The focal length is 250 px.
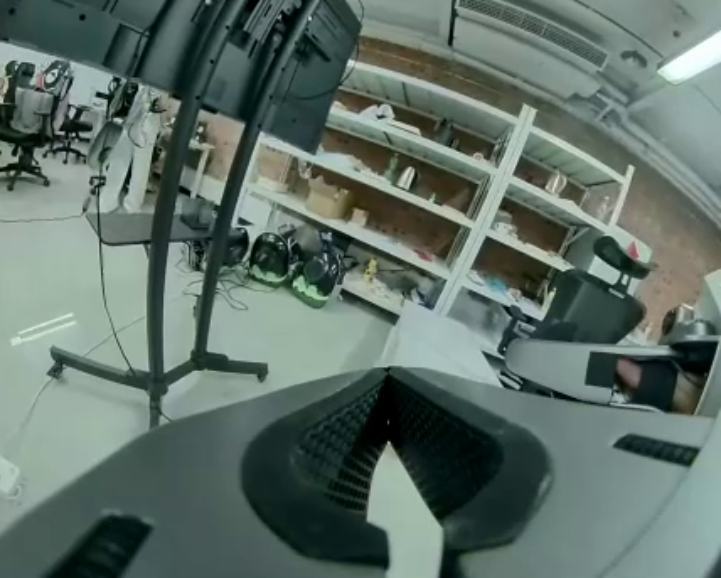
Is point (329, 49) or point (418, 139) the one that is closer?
point (329, 49)

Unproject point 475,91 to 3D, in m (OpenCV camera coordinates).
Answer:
(1.130, -1.940, 1.904)

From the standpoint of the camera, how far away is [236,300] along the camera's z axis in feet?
5.30

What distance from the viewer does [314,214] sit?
200.7cm

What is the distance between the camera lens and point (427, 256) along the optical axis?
6.848 ft

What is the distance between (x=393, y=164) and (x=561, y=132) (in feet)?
5.93

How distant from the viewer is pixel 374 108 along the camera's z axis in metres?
1.72

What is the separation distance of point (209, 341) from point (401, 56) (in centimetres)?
302.9

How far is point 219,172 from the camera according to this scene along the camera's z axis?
2.86 metres

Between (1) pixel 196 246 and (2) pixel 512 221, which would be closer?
(1) pixel 196 246

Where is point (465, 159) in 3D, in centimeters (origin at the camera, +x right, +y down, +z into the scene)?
(76.0, -93.0, 159.0)

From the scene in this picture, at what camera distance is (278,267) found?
1852mm

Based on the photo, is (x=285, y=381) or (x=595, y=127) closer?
(x=285, y=381)

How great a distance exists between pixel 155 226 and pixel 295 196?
197.6 centimetres

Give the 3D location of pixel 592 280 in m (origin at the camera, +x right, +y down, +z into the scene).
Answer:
(1.101, 0.002, 0.947)

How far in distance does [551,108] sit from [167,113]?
15.077ft

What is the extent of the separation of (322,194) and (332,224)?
256 mm

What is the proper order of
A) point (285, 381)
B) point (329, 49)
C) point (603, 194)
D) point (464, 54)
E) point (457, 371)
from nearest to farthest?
point (329, 49), point (457, 371), point (285, 381), point (603, 194), point (464, 54)

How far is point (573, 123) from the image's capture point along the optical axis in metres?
1.73

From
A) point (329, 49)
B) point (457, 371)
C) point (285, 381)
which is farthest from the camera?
point (285, 381)

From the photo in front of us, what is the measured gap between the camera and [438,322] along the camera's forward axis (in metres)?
1.68

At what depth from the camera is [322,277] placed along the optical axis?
1857mm

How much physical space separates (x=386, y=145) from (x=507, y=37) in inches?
58.66
